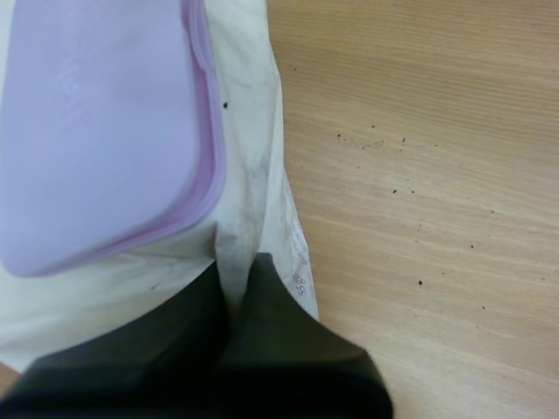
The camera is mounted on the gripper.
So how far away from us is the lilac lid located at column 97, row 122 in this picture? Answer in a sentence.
Looking through the camera, the lilac lid located at column 97, row 122 is about 14.3 cm away.

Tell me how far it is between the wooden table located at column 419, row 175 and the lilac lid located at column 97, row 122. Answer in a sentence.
As the crow flies, the wooden table located at column 419, row 175 to the lilac lid located at column 97, row 122 is 15.0 cm.

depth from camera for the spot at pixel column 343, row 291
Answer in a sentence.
The spot at pixel column 343, row 291 lies at roughly 14.7 cm from the camera.

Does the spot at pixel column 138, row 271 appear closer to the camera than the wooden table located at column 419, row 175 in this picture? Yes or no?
yes

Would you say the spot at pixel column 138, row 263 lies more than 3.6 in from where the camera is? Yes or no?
yes

